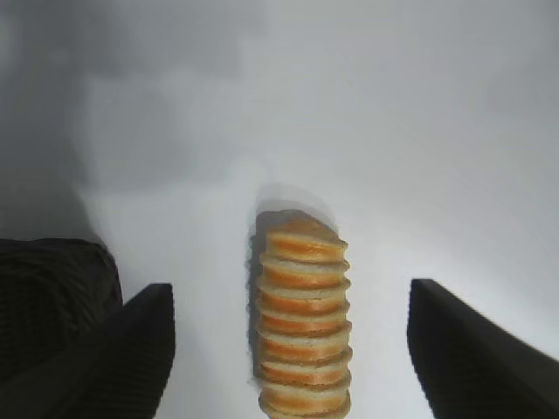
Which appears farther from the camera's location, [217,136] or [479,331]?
[217,136]

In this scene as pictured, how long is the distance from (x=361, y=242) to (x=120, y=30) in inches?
7.07

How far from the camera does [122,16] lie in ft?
0.804

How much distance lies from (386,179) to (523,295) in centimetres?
10.9

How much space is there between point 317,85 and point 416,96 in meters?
0.056

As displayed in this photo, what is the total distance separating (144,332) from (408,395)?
22.9 centimetres

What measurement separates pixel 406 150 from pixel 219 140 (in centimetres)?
10.7

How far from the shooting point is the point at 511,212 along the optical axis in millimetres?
263

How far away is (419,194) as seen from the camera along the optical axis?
26.2cm

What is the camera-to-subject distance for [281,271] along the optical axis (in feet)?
0.747

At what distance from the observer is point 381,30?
248mm

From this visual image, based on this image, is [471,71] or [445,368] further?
[471,71]

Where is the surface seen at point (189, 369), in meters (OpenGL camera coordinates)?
(-0.056, -0.103, -0.273)

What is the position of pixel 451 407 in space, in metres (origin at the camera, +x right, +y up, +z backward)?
(0.036, -0.044, -0.097)

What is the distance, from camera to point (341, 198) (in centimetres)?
26.0

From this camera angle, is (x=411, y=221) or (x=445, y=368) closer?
(x=445, y=368)

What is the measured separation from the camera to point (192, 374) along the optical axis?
27.3 centimetres

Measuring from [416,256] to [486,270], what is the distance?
0.043 meters

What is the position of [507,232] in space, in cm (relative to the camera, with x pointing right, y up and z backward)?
(13.2, -1.9, -26.5)

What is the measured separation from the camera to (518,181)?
261 millimetres

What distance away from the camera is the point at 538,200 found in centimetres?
26.2
